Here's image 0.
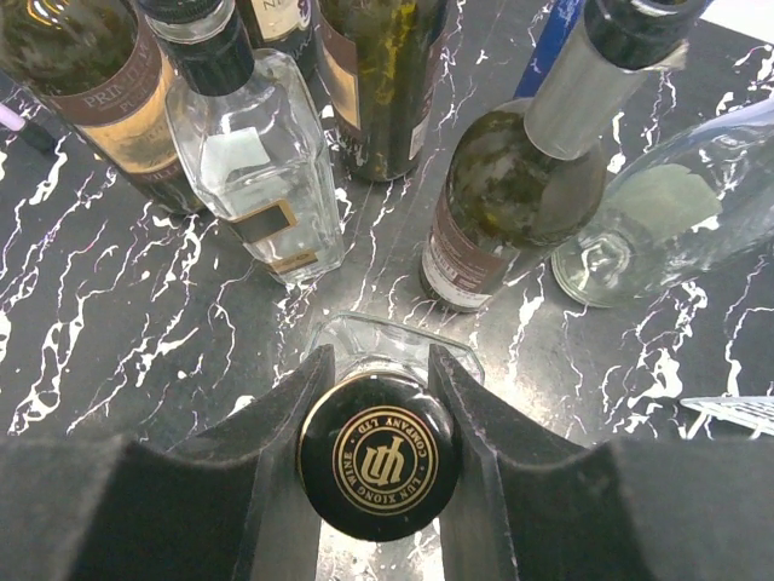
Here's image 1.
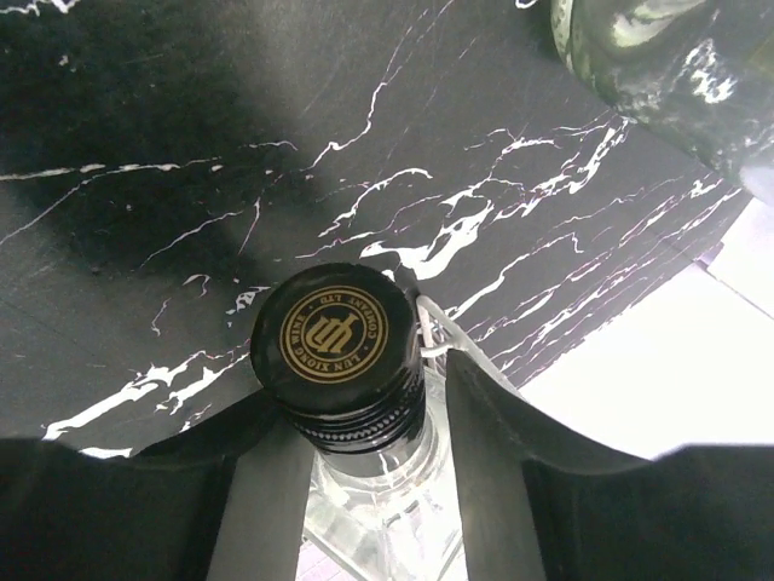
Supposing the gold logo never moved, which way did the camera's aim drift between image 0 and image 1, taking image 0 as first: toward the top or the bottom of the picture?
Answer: the bottom
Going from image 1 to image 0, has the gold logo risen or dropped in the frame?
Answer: dropped
